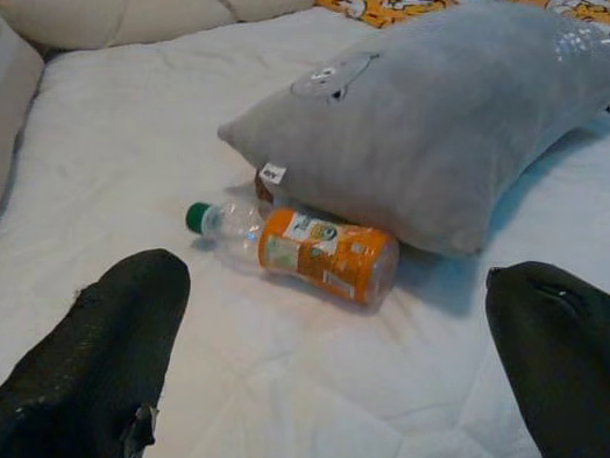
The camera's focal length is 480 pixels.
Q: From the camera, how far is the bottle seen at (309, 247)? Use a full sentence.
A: The picture puts the bottle seen at (309, 247) at a depth of 35.4 cm.
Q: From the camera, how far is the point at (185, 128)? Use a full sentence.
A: The picture puts the point at (185, 128) at a depth of 65.9 cm.
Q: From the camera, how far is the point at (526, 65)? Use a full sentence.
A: The picture puts the point at (526, 65) at a depth of 39.9 cm.
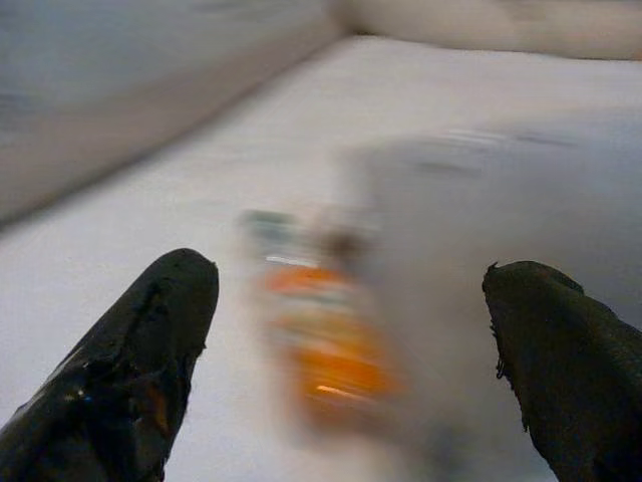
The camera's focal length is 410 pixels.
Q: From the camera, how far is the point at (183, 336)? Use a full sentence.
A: The picture puts the point at (183, 336) at a depth of 7.8 cm.
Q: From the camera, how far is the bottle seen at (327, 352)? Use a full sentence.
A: The picture puts the bottle seen at (327, 352) at a depth of 21.6 cm.
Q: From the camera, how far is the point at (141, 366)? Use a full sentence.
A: The picture puts the point at (141, 366) at a depth of 6.4 cm.
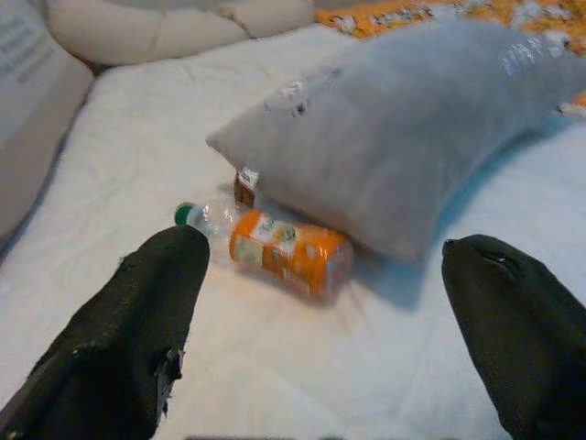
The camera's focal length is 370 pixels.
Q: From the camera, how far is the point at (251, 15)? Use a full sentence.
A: The picture puts the point at (251, 15) at a depth of 107.3 cm.
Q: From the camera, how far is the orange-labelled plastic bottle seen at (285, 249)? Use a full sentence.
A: The picture puts the orange-labelled plastic bottle seen at (285, 249) at a depth of 30.4 cm.
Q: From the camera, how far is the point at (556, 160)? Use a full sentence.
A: The picture puts the point at (556, 160) at a depth of 43.7 cm.
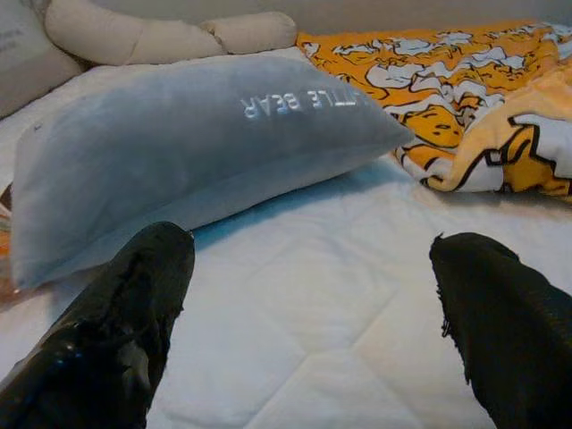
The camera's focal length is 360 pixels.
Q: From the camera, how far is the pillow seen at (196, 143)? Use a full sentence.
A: The picture puts the pillow seen at (196, 143) at a depth of 31.3 cm.
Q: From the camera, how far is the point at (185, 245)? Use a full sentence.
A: The picture puts the point at (185, 245) at a depth of 9.6 cm.
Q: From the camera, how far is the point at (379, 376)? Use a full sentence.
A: The picture puts the point at (379, 376) at a depth of 26.3 cm.
